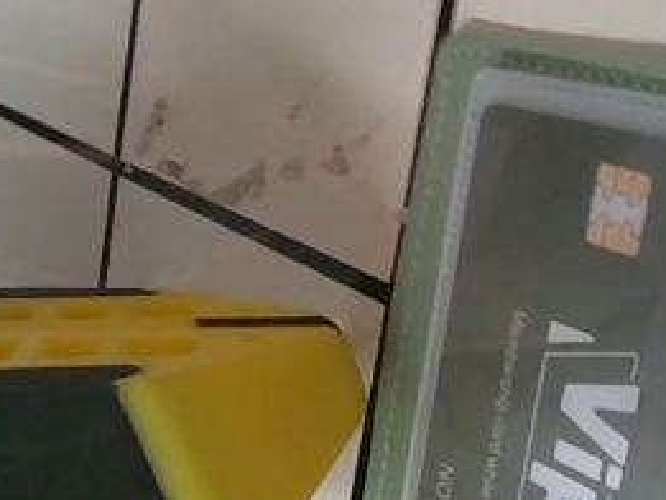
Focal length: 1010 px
the point at (266,113) camera distance (centimetres):
20.1
extra depth of the point at (256,3) over the point at (511,70) (centimetres):
5.1
the point at (631,103) distance from viewpoint (centimetres):
13.0
front-most of the point at (205,59), the point at (432,396):
point at (432,396)
the point at (207,251) observed depth (centimetres):
21.9
line length the point at (511,70) to the point at (207,251) (centimetres):
9.0
the point at (631,103) to the point at (256,3) straight line (centimetres):
9.5
